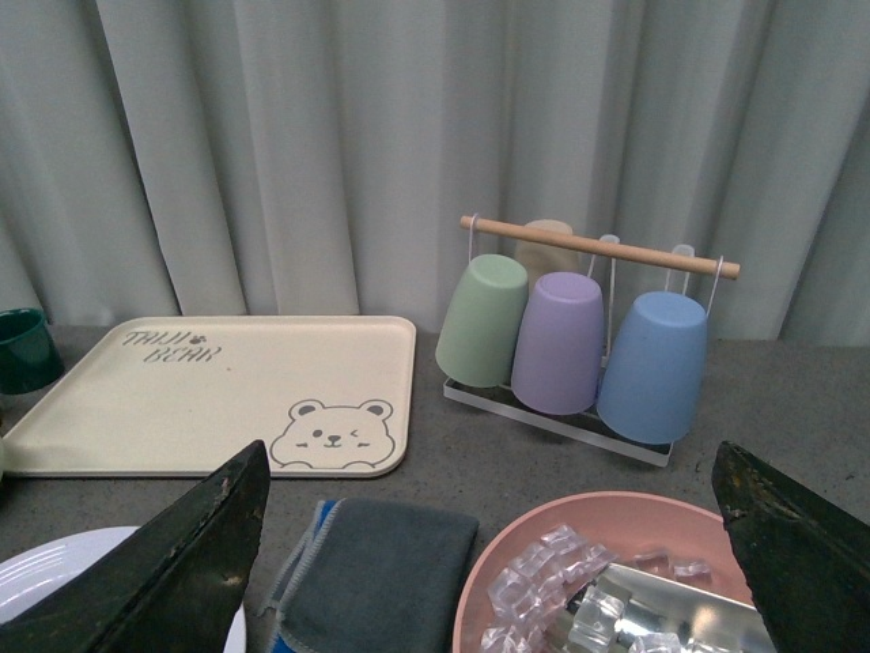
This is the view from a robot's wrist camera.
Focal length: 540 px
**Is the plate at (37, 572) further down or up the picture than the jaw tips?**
down

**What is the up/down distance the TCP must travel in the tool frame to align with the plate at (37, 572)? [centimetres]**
down: 26.9cm

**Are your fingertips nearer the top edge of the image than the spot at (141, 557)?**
yes

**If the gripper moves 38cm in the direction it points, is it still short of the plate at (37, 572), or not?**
no

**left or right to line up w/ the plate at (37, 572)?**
left

